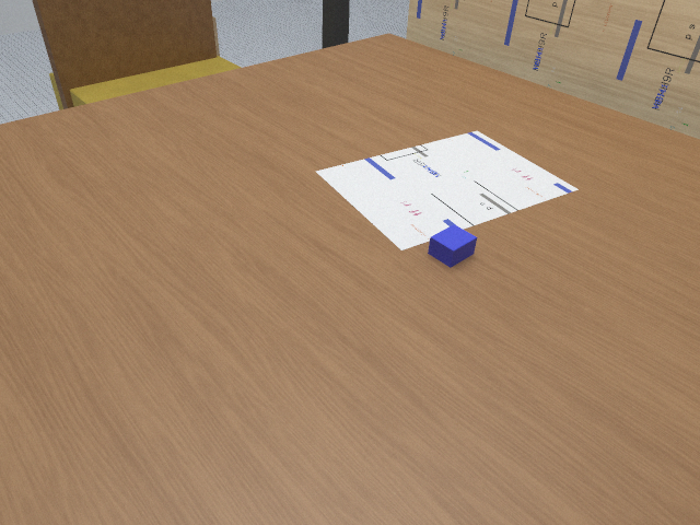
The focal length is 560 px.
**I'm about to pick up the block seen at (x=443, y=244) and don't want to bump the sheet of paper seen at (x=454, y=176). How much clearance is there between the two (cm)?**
1 centimeter

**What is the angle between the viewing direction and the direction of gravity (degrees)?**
52°

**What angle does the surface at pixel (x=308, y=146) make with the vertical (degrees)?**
90°

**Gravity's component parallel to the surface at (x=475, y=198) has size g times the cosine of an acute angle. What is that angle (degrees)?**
90°

